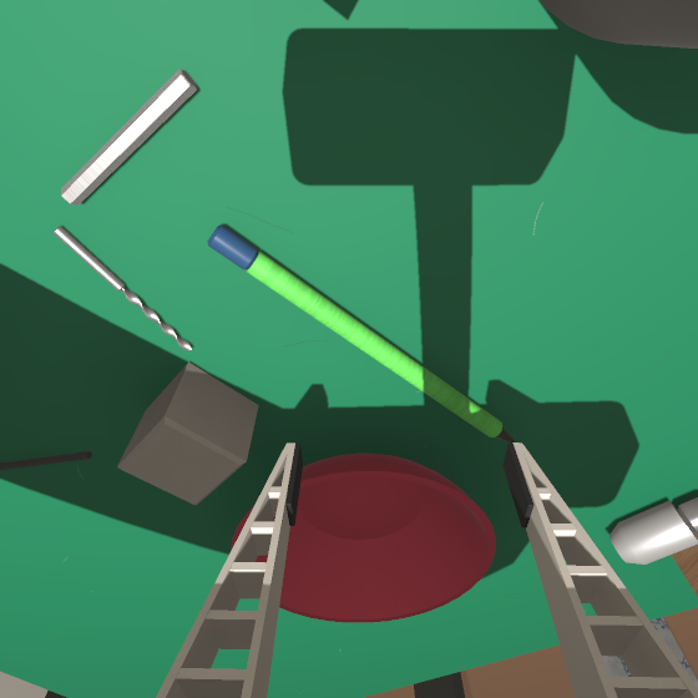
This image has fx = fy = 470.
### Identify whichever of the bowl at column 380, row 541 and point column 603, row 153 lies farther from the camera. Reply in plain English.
the bowl at column 380, row 541

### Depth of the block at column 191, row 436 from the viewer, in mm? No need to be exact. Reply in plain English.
Estimated at 151mm.

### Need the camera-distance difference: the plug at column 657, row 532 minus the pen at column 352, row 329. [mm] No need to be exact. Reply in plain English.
56mm.

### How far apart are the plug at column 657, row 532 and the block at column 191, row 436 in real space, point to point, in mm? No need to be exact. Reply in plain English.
My estimate is 208mm.

